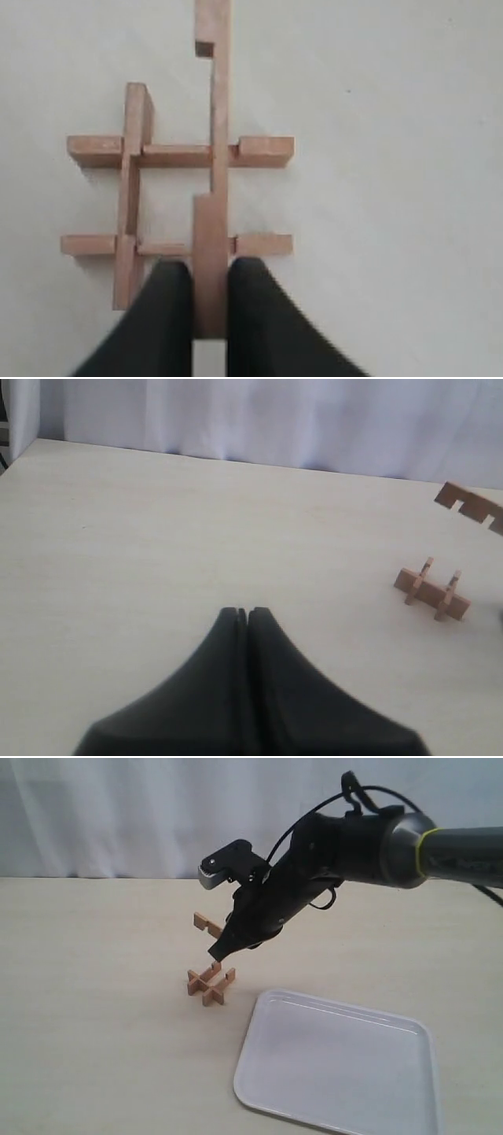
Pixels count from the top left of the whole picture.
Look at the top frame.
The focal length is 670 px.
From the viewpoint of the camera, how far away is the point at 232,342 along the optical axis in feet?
0.331

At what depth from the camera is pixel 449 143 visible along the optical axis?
257 millimetres

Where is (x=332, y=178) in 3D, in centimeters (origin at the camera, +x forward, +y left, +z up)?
(25.1, -3.0, 0.4)

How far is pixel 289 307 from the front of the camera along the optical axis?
9.9cm

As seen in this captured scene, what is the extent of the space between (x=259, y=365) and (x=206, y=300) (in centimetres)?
3.2

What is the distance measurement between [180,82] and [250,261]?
0.471 feet

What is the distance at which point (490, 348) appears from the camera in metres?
0.248

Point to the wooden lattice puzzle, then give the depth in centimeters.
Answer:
[159, 200], 24.2 centimeters

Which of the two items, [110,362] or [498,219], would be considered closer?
[110,362]

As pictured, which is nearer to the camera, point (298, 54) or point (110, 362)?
point (110, 362)

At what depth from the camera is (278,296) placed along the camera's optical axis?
102mm

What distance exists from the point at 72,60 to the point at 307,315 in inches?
5.02

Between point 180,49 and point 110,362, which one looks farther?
point 180,49

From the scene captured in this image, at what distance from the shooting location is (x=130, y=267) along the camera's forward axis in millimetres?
215

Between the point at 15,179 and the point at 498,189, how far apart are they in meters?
0.176

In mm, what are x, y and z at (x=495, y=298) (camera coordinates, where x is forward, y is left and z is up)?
(251, -86, -39)

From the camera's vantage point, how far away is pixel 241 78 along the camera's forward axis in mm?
252

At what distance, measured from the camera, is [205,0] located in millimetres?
116
